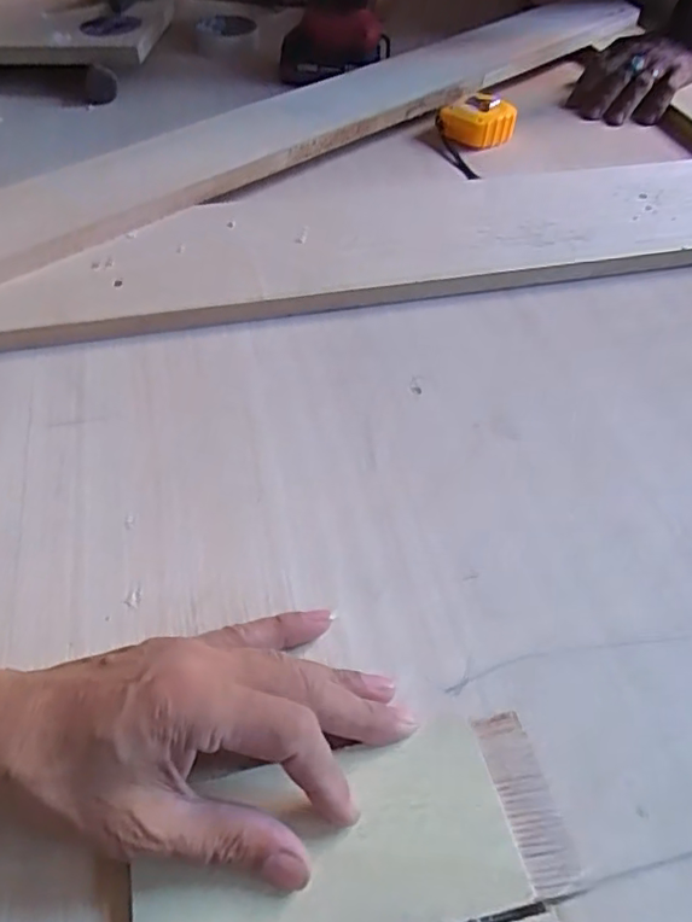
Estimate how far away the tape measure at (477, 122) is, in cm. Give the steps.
Opposite edges: (438, 121), (516, 121)
True size ≈ 8.5 cm
Size in the image = 516 − 438 = 78 px
Focal length ≈ 670 px
Distance = focal length × true size / size in the image = 670 × 8.5 / 78 = 73.0 cm
